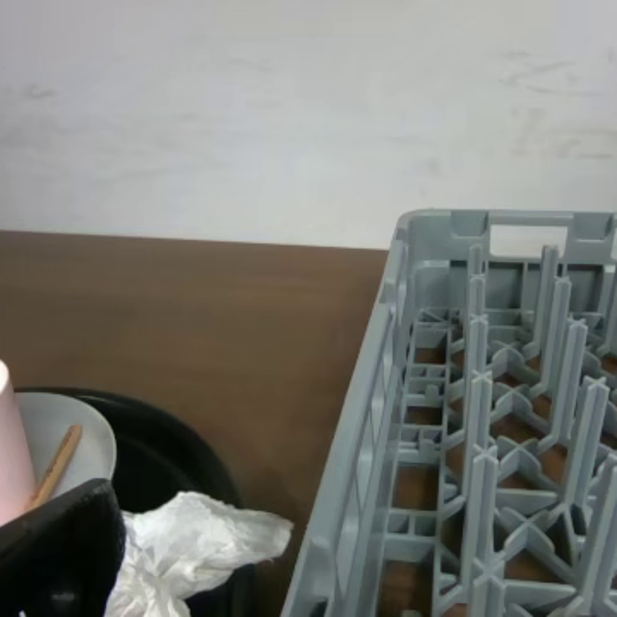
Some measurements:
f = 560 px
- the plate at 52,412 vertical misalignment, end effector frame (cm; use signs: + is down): 14.1
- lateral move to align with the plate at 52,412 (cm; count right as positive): -21.8
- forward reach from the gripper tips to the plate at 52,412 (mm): 226
